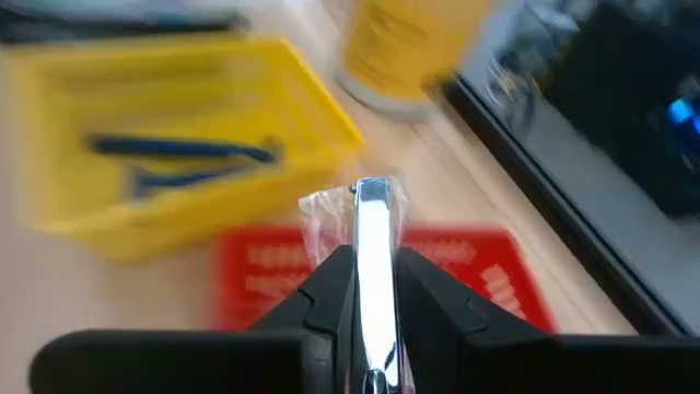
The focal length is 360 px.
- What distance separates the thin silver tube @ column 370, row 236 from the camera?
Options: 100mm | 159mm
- 100mm
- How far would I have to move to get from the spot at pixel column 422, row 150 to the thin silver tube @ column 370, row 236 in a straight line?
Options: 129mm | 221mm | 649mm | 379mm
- 221mm
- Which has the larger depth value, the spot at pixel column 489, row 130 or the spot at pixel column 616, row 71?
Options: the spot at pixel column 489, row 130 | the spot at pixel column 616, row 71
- the spot at pixel column 616, row 71
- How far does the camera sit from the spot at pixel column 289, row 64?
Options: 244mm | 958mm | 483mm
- 244mm
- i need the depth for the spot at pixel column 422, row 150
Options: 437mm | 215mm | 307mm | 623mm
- 307mm
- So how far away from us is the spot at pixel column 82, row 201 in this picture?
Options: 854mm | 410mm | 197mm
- 197mm
